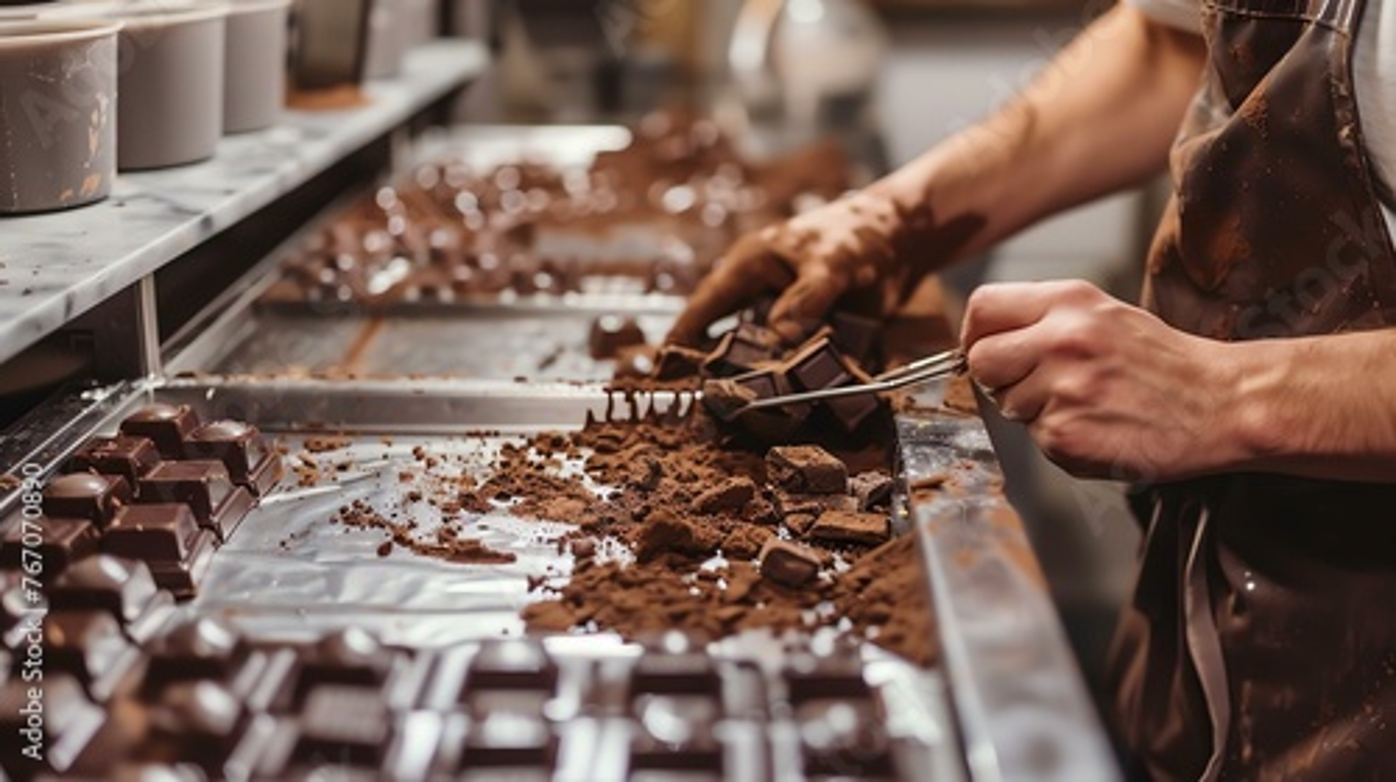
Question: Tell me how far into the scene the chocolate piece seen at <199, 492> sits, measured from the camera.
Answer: 756 mm

